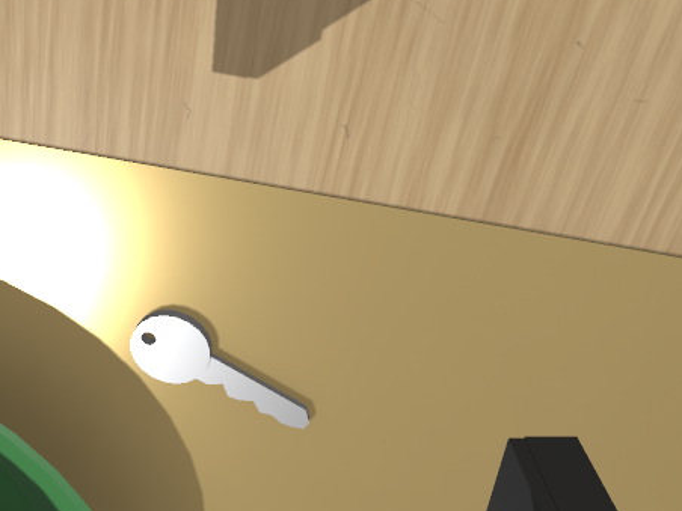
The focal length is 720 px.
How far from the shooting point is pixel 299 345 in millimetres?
187

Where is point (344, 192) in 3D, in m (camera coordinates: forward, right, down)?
(0.168, 0.000, -0.015)

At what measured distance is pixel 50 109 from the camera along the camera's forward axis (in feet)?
0.525

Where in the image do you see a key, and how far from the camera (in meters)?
(195, 359), 0.187 meters

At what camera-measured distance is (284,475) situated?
0.682ft

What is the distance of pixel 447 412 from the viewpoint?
19.5cm

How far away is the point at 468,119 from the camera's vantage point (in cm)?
15.9

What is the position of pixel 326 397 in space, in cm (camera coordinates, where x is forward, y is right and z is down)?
(19.4, -0.4, 3.8)

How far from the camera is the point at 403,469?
0.671 feet

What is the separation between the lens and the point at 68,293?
182 millimetres

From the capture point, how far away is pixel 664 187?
0.165 meters
